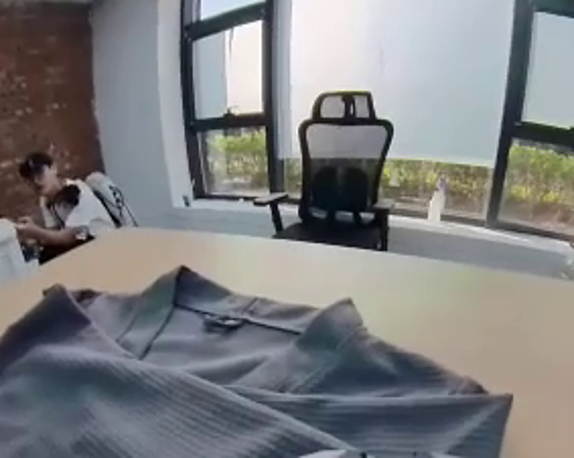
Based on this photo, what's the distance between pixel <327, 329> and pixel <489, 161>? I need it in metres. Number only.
2.009

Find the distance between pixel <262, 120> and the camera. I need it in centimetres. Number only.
251.9

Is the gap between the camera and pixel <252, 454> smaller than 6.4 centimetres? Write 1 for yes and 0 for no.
0

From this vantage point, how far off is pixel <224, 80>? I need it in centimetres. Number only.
266.8

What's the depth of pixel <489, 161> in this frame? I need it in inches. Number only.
67.3

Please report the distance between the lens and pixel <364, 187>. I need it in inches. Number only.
63.4

